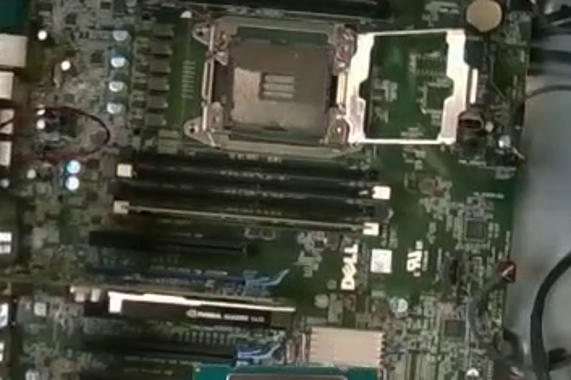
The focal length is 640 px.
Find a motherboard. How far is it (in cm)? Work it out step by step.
Position in the image: (267, 156)
Endpoints: (9, 188), (509, 216)
Span in pixels = √((509 - 9)² + (216 - 188)²) = 501 px
True span ≈ 29.0 cm
Distance from the camera = focal length · true span / span in pixels = 640 · 29.0 / 501 = 37.0 cm
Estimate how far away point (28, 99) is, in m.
0.361
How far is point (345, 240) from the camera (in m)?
0.371
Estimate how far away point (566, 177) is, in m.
0.384
